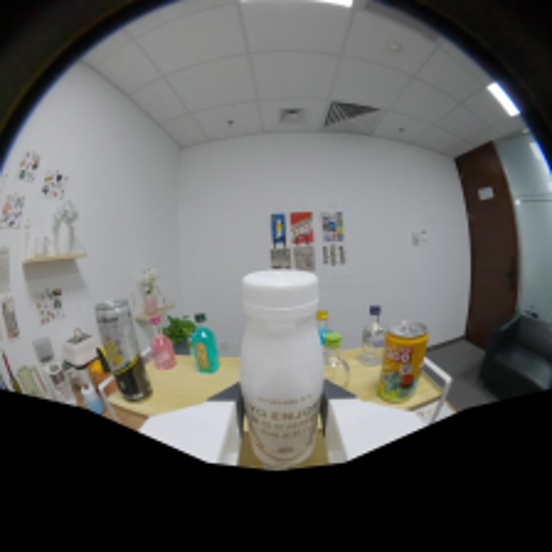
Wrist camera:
> Checking: how far is pixel column 235, row 146 from my camera right now?
Options: 3.04m | 4.77m | 1.94m
1.94m
> Quick one: depth of pixel column 272, row 208?
Options: 4.32m | 1.98m | 9.40m | 20.44m
1.98m
> From where this photo was taken, how far away is pixel column 378, row 195?
Options: 4.11m | 1.94m
1.94m
